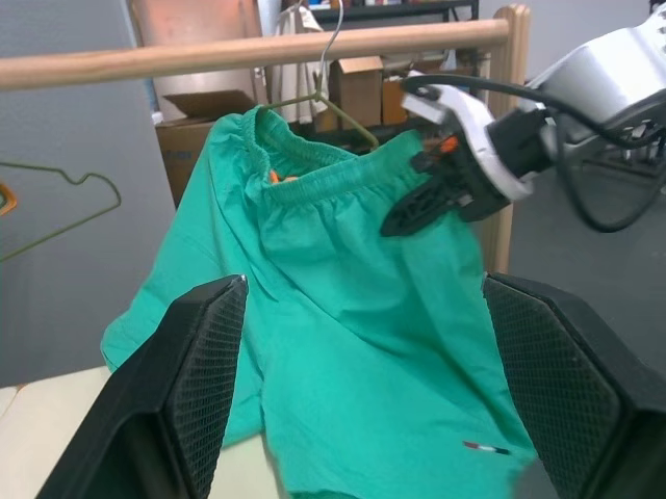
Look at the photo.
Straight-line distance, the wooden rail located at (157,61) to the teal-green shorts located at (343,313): 294 millimetres.
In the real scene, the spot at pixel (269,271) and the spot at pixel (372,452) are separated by 186 millimetres, point to point.
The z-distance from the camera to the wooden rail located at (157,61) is 379 millimetres.
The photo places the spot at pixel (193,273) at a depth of 386 millimetres.
